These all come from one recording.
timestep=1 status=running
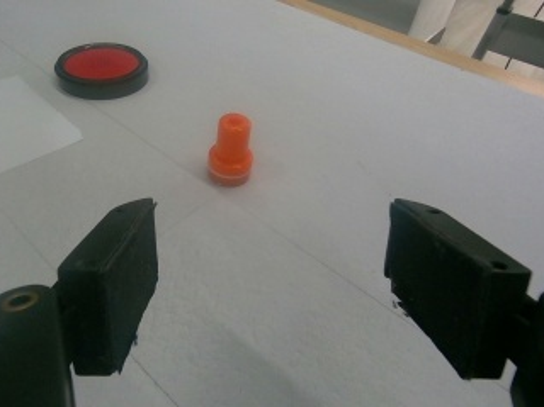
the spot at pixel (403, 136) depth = 10.9 inches.
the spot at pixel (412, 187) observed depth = 9.4 inches.
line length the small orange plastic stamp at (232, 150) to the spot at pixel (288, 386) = 4.7 inches.
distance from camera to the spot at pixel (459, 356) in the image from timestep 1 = 3.1 inches.
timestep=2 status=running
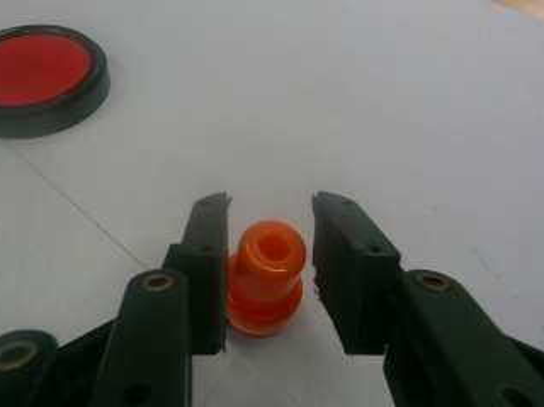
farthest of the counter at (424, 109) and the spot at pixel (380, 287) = The counter at (424, 109).
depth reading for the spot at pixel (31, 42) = 6.6 inches.
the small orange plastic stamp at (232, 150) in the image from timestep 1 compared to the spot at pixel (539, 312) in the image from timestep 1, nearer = The spot at pixel (539, 312) in the image from timestep 1.
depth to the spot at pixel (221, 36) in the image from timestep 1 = 14.3 inches.
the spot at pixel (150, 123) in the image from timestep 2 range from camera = 6.4 inches.
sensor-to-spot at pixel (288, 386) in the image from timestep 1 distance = 5.6 inches.
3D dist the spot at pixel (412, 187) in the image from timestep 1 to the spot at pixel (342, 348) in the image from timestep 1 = 4.8 inches.
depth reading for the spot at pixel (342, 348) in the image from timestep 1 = 6.2 inches.
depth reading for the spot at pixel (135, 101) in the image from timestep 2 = 6.7 inches.
